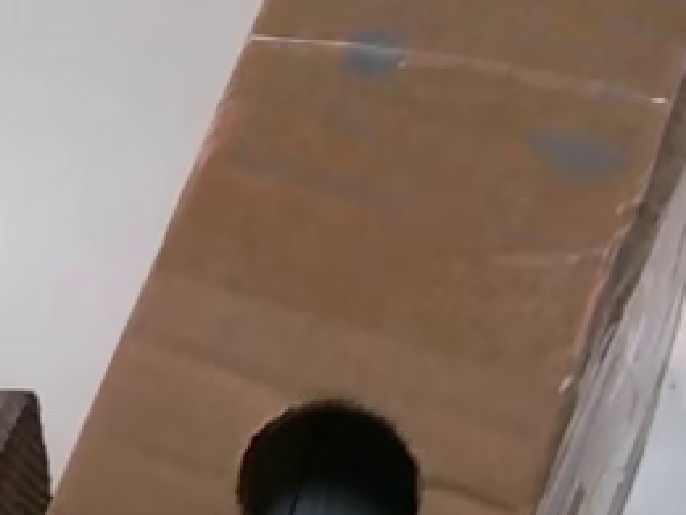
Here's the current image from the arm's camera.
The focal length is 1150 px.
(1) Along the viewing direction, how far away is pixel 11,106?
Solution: 40.2 centimeters.
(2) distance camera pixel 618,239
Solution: 13.0 centimeters.
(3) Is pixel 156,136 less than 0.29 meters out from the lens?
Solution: No.
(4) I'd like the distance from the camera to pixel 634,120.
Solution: 13.4 centimeters.
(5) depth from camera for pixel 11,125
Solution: 40.0 centimeters.
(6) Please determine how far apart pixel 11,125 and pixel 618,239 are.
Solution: 31.0 centimeters.
